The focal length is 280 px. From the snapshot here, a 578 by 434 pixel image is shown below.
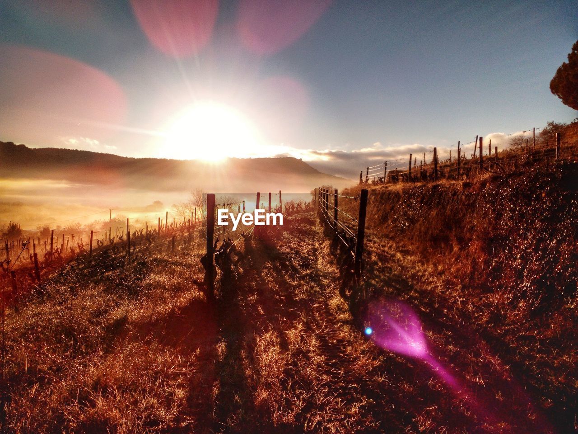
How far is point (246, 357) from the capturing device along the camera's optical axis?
470cm

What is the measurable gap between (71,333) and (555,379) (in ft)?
27.4

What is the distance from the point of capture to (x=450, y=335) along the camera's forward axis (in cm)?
506

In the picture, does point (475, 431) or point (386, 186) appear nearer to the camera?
point (475, 431)

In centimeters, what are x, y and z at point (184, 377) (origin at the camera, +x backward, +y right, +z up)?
(-414, -156, -241)

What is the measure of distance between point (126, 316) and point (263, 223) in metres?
12.6

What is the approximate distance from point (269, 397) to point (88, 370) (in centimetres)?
285

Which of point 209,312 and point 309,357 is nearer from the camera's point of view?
point 309,357

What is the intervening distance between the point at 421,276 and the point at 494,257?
6.05 feet

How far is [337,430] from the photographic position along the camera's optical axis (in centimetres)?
323

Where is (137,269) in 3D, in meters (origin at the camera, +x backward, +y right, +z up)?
(-10.83, -5.94, -2.07)

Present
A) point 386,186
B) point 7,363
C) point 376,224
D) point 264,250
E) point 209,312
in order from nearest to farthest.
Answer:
point 7,363 → point 209,312 → point 264,250 → point 376,224 → point 386,186

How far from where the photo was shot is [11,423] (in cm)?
325

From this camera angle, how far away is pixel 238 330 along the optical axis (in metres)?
5.70

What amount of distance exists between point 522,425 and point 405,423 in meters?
1.32

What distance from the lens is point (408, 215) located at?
12539 mm

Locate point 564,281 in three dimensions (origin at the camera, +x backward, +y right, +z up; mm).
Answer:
(-5066, 5060, -1191)

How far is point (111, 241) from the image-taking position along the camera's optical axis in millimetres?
23391

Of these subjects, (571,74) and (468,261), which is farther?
(571,74)

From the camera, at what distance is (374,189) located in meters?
20.8

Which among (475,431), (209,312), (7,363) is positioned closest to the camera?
(475,431)

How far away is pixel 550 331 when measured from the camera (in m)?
4.68

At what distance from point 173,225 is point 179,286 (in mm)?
26495
